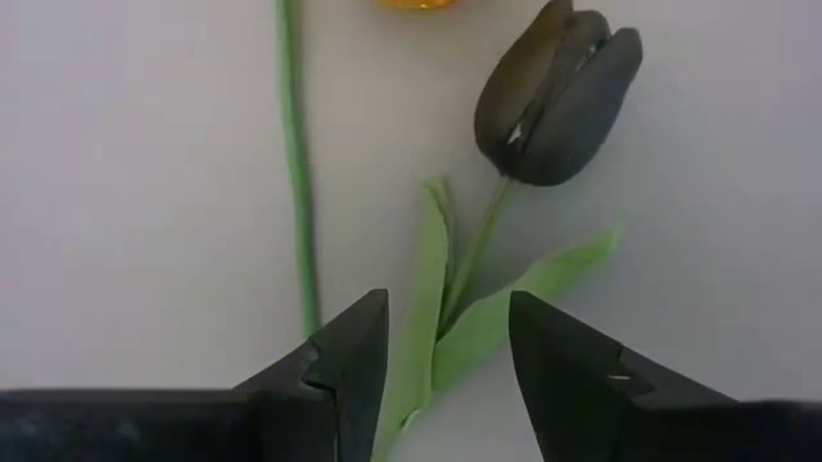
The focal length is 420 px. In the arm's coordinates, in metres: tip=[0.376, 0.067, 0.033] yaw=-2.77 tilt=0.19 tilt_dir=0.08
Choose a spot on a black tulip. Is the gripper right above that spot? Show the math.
Black tulip: pixel (558, 94)
Where the gripper would land: (462, 256)
Error right in the picture ~ 0.024 m
Error up in the picture ~ 0.053 m
Picture right, in the arm's axes = (cos(yaw), sin(yaw)) = (cos(-2.77), sin(-2.77)) = (-0.932, -0.363)
Picture up, in the arm's axes = (-sin(yaw), cos(yaw)) = (0.363, -0.932)
Move = error right * picture right + error up * picture up = 0.024 * (-0.932, -0.363) + 0.053 * (0.363, -0.932) = (-0.003, -0.058) m
New position = tip + move = (0.376, 0.067) + (-0.003, -0.058) = (0.373, 0.009) m
Distance to move = sqrt((-0.003)**2 + (-0.058)**2) = 0.058 m
Lined up (within 0.02 m)? 0.058 >= 0.02, so no
